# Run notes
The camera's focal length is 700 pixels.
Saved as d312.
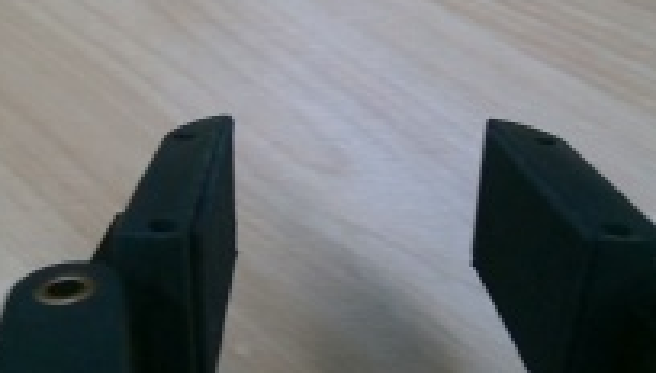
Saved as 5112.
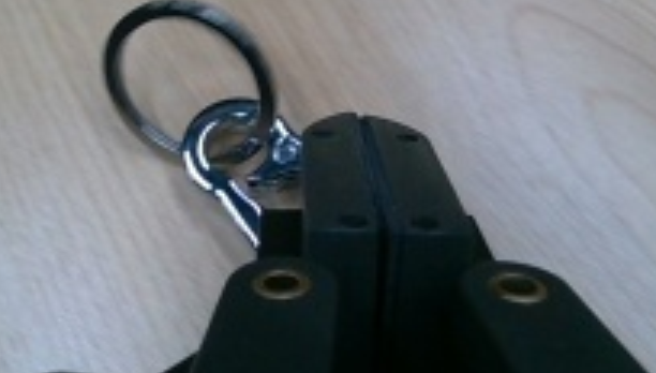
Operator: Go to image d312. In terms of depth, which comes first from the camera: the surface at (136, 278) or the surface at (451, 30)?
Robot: the surface at (136, 278)
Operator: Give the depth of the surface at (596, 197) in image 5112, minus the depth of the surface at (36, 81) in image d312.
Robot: -4.4 cm
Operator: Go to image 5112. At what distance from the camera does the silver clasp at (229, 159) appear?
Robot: 10.0 cm
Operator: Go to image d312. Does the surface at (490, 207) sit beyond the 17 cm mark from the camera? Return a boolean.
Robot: false
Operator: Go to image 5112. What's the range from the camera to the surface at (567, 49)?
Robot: 12.5 cm
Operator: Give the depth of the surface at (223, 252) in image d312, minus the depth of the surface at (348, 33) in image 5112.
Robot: -3.9 cm
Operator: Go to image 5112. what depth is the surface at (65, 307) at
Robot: 11.0 cm
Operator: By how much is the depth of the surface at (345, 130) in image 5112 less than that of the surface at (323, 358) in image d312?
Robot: 2.8 cm
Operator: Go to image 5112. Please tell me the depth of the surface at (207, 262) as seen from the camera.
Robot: 11.2 cm
